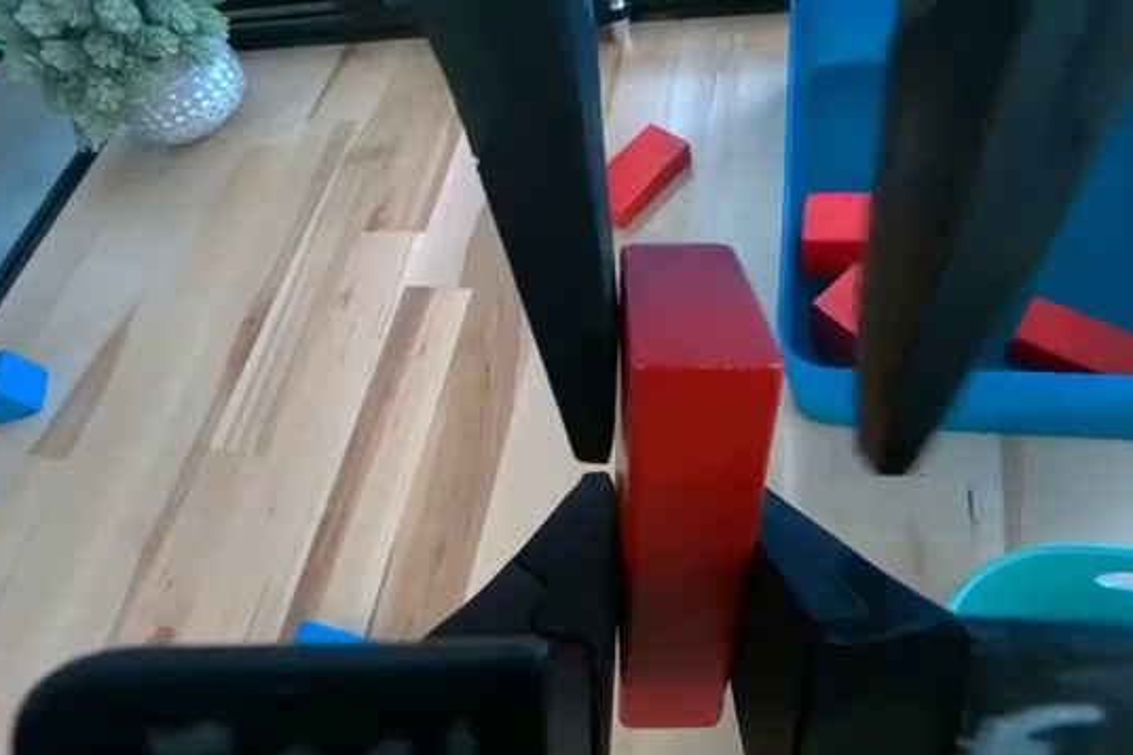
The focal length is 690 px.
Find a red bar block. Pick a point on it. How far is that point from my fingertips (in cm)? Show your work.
Where the fingertips would meet: at (660, 500), depth: about 10.9 cm
Red bar block: at (700, 350), depth: about 7.0 cm
Ahead = object depth - fingertip depth = 7.0 - 10.9 = -3.9 cm
Right of the fingertips: about 0.0 cm
Down from the fingertips: about -2.2 cm
Straight-line distance = sqrt(ahead^2 + right^2 + down^2) = sqrt((-3.9)^2 + 0.0^2 + (-2.2)^2) = 4.5 cm
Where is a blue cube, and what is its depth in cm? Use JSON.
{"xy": [1, 381], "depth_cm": 40.3}
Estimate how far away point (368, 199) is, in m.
0.446
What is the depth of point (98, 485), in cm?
38.7
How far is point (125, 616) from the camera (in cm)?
34.6
